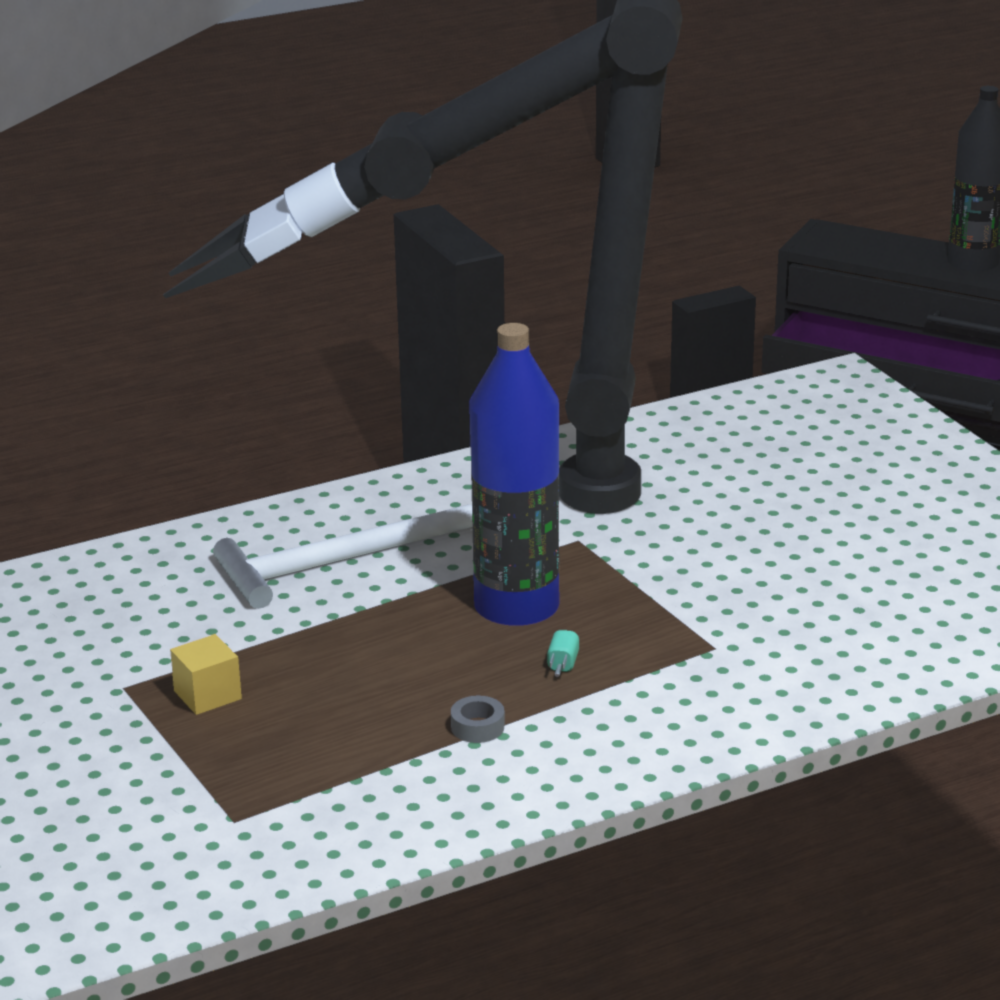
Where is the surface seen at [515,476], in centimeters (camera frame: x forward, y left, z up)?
(224.0, -1.5, 2.3)

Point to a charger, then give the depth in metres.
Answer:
(563, 651), 2.236 metres

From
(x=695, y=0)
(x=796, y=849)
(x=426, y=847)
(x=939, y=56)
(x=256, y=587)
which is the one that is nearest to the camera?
(x=426, y=847)

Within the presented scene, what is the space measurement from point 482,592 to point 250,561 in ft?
0.837

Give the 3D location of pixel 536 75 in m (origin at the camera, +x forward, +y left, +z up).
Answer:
(2.319, -0.037, 0.430)

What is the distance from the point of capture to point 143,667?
2270mm

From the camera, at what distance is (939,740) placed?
3529mm

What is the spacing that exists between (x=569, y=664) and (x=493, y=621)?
122 millimetres

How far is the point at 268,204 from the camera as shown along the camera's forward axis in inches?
98.04

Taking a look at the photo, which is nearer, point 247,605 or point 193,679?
point 193,679

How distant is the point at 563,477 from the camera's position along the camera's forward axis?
252.9 cm

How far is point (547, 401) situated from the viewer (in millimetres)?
2226

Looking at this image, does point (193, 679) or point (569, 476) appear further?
point (569, 476)

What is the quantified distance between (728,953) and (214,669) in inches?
46.50

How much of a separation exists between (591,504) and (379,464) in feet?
6.074

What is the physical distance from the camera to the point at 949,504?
8.300 feet

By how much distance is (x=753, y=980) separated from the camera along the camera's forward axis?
10.032ft

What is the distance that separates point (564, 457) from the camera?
8.657ft
